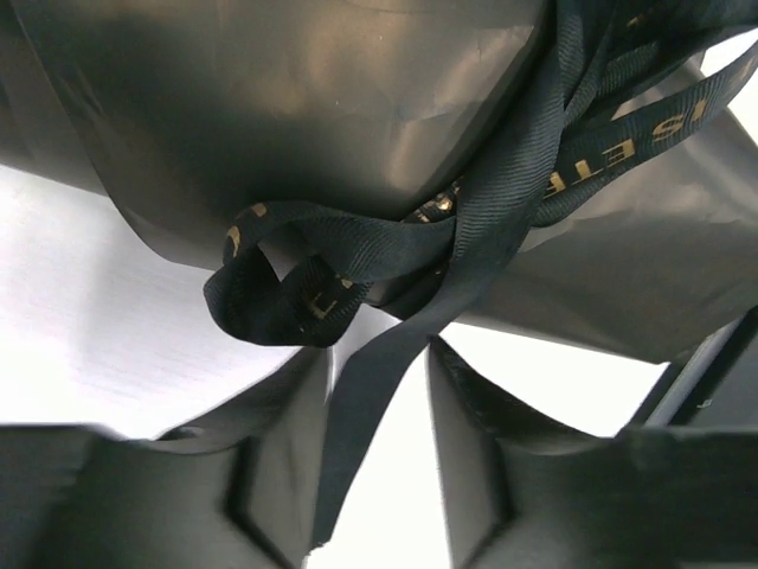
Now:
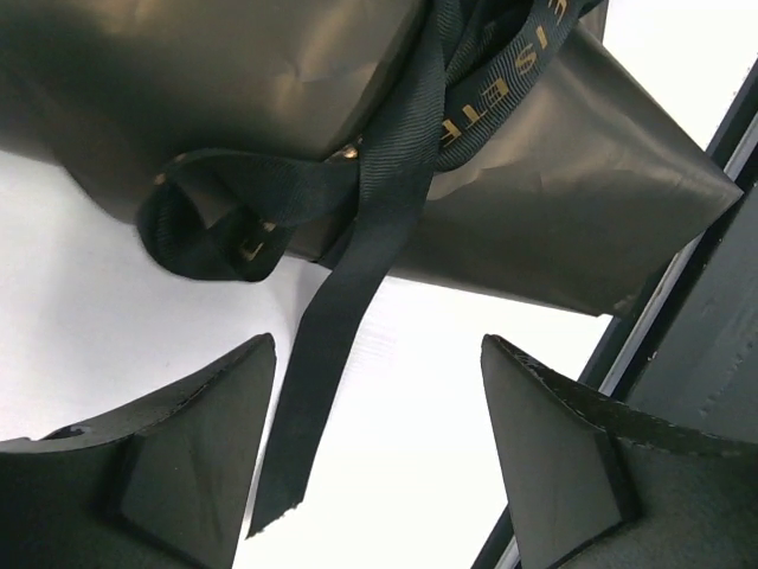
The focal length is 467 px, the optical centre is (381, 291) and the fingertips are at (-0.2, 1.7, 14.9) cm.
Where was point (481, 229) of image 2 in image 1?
[563, 281]
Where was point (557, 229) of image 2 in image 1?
[641, 281]
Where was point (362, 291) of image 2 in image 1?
[422, 337]
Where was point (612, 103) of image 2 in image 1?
[726, 163]
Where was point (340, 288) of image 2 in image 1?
[402, 333]
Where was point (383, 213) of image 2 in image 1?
[472, 271]
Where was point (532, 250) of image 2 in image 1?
[610, 301]
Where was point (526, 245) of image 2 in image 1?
[605, 297]
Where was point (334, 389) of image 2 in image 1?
[375, 427]
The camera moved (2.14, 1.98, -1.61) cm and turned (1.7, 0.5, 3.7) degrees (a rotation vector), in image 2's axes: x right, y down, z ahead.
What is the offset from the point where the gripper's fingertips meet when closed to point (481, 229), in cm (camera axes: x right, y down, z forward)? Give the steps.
Same point in image 1: (563, 281)
Lens distortion: small
Corrected for the turn = (563, 281) rotated by (-1.7, -0.5, -3.7) degrees = (558, 283)
Disparity in x = 558 − 481 = 77 px
Pixels from centre = 558 − 381 = 177 px
Depth = (focal length × move right − pixels from centre × move ahead) ÷ disparity = (467 × 2.14 − 177 × (-1.61)) ÷ 77 = (999.38 − (-284.97)) ÷ 77 = 1284.35 ÷ 77 = 16.7 cm
Right of the camera = (x − centre x) × depth ÷ focal length = (481 − 381) × 16.7 ÷ 467 = 3.6 cm
Down from the camera = (y − centre y) × depth ÷ focal length = (229 − 291) × 16.7 ÷ 467 = -2.2 cm
Offset = (right, down, depth) − fingertips = (3.6, -2.2, 16.7) − (-0.2, 1.7, 14.9) = (3.8, -3.9, 1.8) cm
Between the fingers? no
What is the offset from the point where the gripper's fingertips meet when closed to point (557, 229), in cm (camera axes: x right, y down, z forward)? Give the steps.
Same point in image 1: (641, 281)
Lens distortion: small
Corrected for the turn = (641, 281) rotated by (-1.7, -0.5, -3.7) degrees = (635, 278)
Disparity in x = 635 − 557 = 78 px
Pixels from centre = 635 − 381 = 254 px
Depth = (focal length × move right − pixels from centre × move ahead) ÷ disparity = (467 × 2.14 − 254 × (-1.61)) ÷ 78 = (999.38 − (-408.94)) ÷ 78 = 1408.32 ÷ 78 = 18.1 cm
Right of the camera = (x − centre x) × depth ÷ focal length = (557 − 381) × 18.1 ÷ 467 = 6.8 cm
Down from the camera = (y − centre y) × depth ÷ focal length = (229 − 291) × 18.1 ÷ 467 = -2.4 cm
Offset = (right, down, depth) − fingertips = (6.8, -2.4, 18.1) − (-0.2, 1.7, 14.9) = (7.0, -4.1, 3.2) cm
Between the fingers? no
